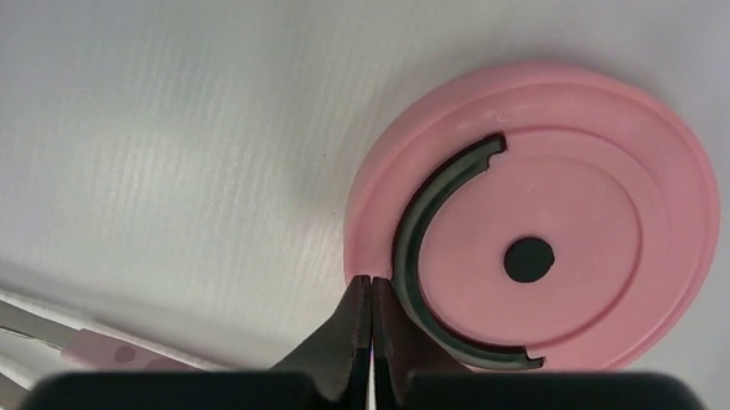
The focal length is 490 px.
Input: So is the pink lid at pixel x=601, y=178 left of the fingers, or right of them?
A: left
B: right
Output: B
Input: In the direction the fingers point, how far is the pink lid at pixel x=601, y=178 ahead of the jaws? Measure in centimeters. Roughly is fine.
Output: 3 cm
